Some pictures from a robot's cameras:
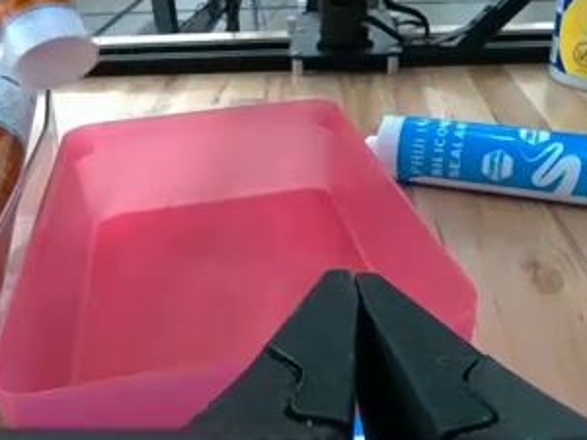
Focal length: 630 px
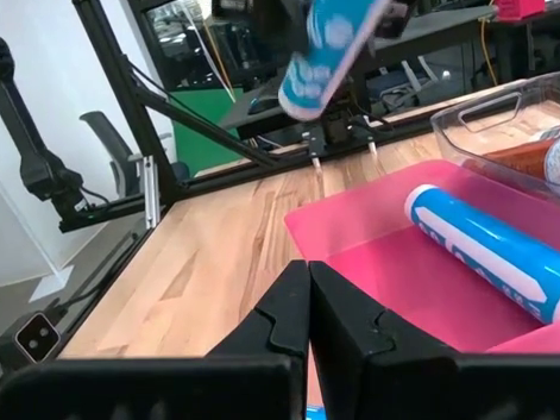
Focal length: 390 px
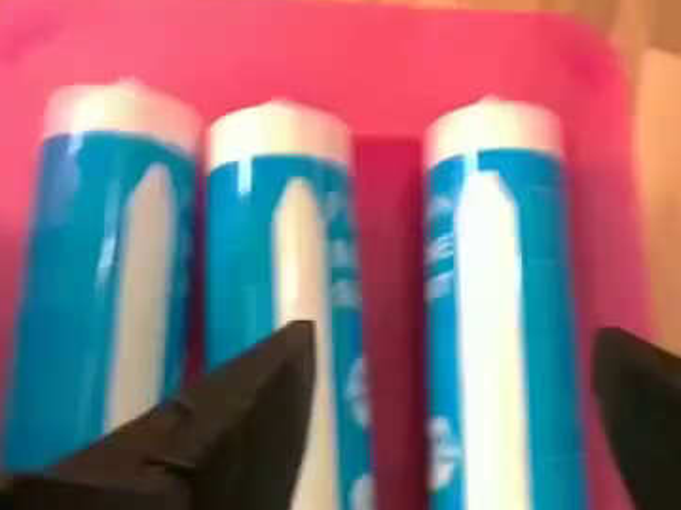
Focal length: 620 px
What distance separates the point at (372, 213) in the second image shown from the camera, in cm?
From the lens, the point at (372, 213) in the second image shown is about 43.7 centimeters away.
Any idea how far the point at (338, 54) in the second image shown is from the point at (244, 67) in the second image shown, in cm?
The 3D distance between the point at (338, 54) in the second image shown and the point at (244, 67) in the second image shown comes to 374.6 centimeters.
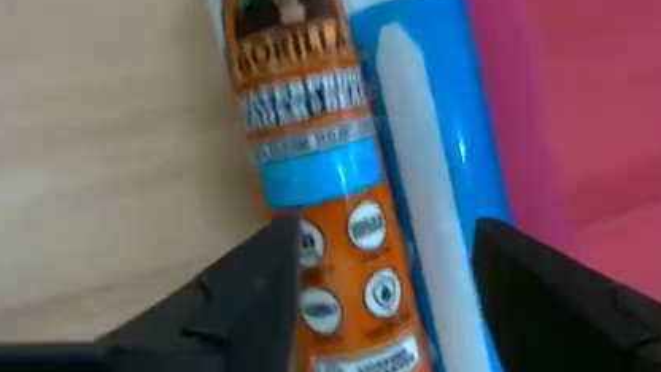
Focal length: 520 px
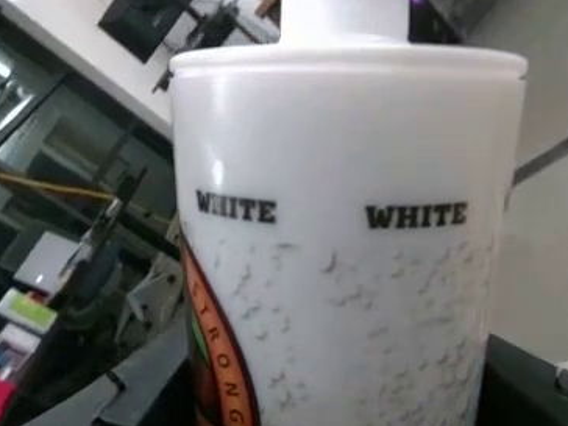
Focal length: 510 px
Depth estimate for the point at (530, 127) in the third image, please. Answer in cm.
The estimated depth of the point at (530, 127) in the third image from the camera is 19.0 centimeters.
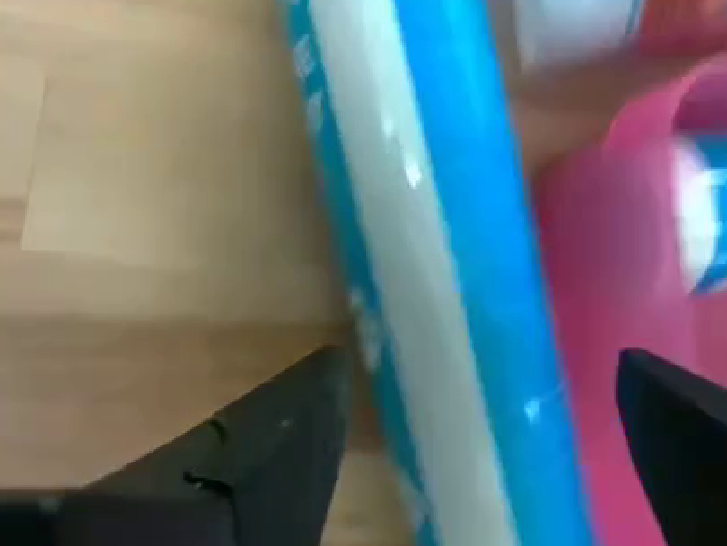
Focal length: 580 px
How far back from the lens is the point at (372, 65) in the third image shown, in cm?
Seen from the camera, the point at (372, 65) in the third image shown lies at a depth of 24.6 centimeters.
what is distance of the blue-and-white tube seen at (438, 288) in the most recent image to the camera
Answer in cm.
The z-distance from the camera to the blue-and-white tube seen at (438, 288) in the most recent image is 10.7 centimeters.
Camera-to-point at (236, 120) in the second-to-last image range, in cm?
The point at (236, 120) in the second-to-last image has a depth from the camera of 5.9 centimeters.
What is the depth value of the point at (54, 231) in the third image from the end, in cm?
The range from the camera to the point at (54, 231) in the third image from the end is 20.3 centimeters.
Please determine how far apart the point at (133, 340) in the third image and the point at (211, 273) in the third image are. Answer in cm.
The segment joining the point at (133, 340) in the third image and the point at (211, 273) in the third image has a length of 2.9 centimeters.
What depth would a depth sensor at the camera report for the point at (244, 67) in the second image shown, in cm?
In camera coordinates, the point at (244, 67) in the second image shown has a depth of 378.4 centimeters.
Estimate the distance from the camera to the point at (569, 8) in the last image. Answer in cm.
The depth of the point at (569, 8) in the last image is 13.1 centimeters.
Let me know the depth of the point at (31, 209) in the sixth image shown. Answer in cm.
The z-distance from the camera to the point at (31, 209) in the sixth image shown is 15.0 centimeters.
